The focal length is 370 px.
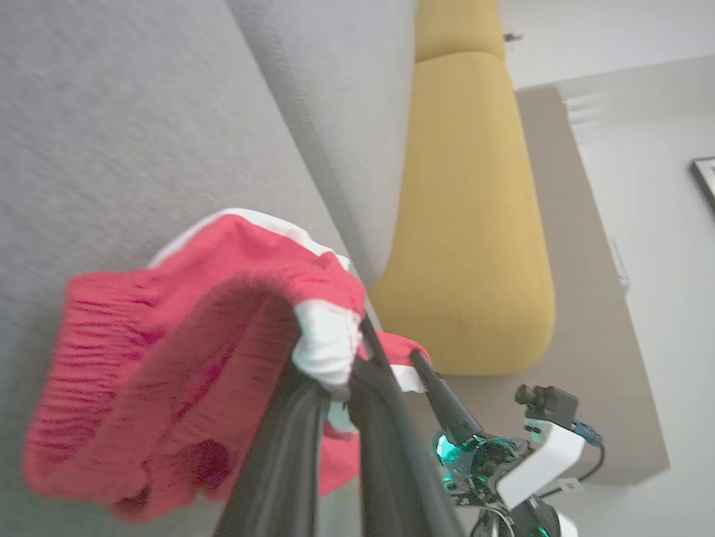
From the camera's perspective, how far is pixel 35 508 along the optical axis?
4.09 inches

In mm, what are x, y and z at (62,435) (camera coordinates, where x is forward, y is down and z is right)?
(100, 51, -90)

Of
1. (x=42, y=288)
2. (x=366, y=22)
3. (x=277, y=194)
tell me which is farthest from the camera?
(x=366, y=22)

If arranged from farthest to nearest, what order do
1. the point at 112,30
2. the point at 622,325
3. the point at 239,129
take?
the point at 622,325 → the point at 239,129 → the point at 112,30

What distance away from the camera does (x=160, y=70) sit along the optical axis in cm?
16.9

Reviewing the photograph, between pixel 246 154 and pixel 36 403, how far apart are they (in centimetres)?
17.5

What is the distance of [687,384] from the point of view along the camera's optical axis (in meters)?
1.059

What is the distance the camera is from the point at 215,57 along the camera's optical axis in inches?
8.43

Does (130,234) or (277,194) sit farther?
(277,194)

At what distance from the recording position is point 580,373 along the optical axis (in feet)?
2.936

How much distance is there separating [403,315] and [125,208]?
69.6 centimetres

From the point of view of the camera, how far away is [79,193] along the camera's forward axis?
0.412ft

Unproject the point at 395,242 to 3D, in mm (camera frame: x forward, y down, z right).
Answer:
(886, -61, 91)

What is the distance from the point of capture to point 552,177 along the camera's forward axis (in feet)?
4.349

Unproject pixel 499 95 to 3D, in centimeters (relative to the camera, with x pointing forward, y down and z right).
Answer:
(119.8, -54.8, 44.9)

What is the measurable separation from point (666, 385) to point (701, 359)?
0.440 ft

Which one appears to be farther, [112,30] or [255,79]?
[255,79]

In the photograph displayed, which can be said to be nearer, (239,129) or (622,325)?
(239,129)

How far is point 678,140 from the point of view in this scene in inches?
63.53

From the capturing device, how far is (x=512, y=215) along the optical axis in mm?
874

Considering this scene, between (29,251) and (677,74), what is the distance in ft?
7.181

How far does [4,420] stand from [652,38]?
7.755 ft

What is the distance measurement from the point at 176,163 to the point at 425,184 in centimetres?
87.8
